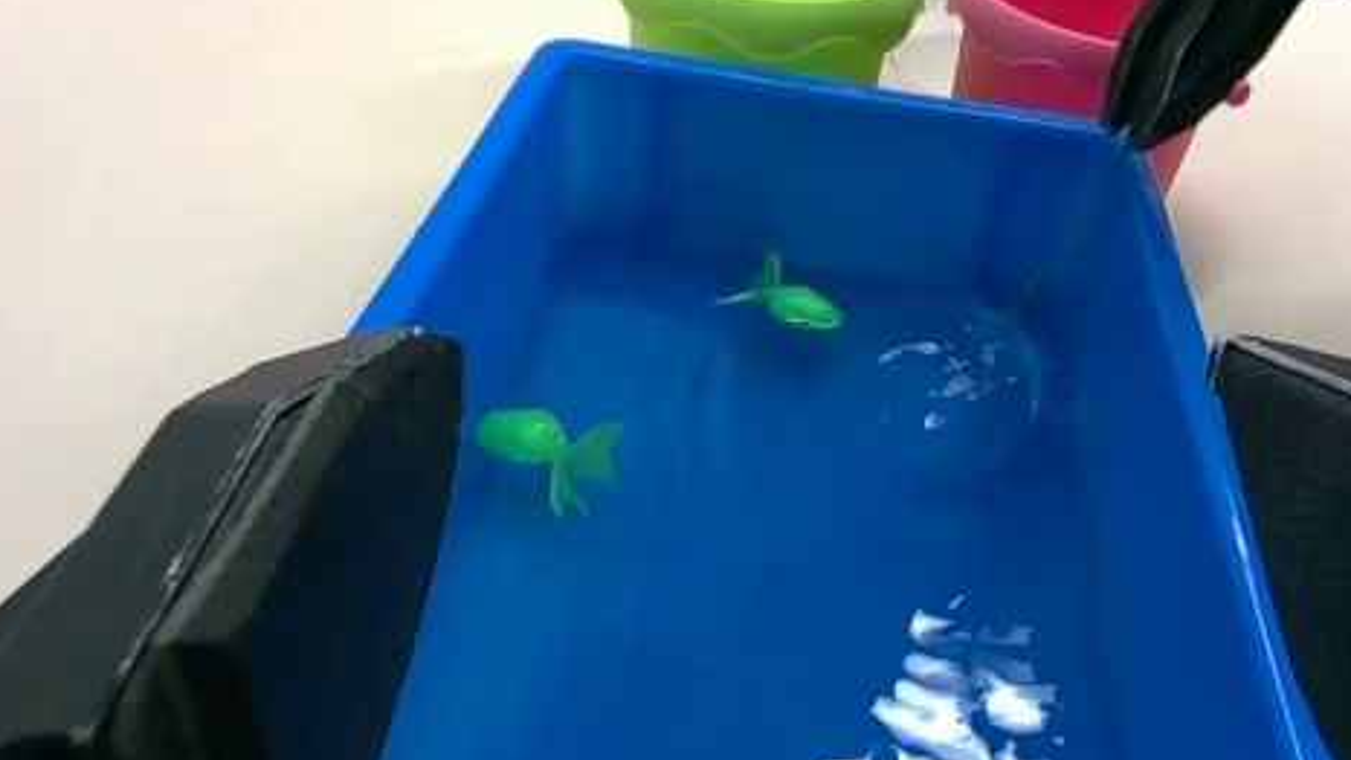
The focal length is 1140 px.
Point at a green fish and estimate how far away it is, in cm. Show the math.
Location: (523, 436)
Endpoints: (494, 455), (614, 473)
Span in the image = sqrt((614 - 494)^2 + (473 - 455)^2) = 121 px
Physical span ≈ 3.1 cm
Distance from the camera = focal length * physical span / span in the image = 1140 * 3.1 / 121 = 29.2 cm
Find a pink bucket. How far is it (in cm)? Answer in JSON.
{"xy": [1050, 62], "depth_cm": 36.1}
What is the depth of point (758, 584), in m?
0.272
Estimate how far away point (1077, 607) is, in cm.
27.6
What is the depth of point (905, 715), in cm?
25.2
